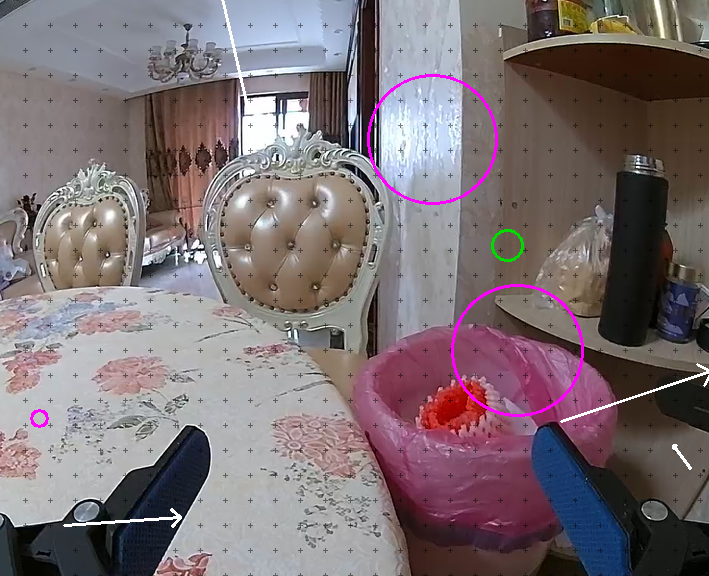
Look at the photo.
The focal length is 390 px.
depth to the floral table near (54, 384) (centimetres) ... 35.1
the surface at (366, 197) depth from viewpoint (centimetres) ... 104.8
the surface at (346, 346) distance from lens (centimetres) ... 111.2
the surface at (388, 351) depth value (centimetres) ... 41.1
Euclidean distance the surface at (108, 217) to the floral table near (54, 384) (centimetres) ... 101.4
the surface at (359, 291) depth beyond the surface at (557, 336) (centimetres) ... 60.8
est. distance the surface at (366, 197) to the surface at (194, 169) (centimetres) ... 494.5
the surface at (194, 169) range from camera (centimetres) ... 513.6
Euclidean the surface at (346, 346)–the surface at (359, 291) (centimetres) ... 16.6
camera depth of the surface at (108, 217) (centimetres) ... 115.4
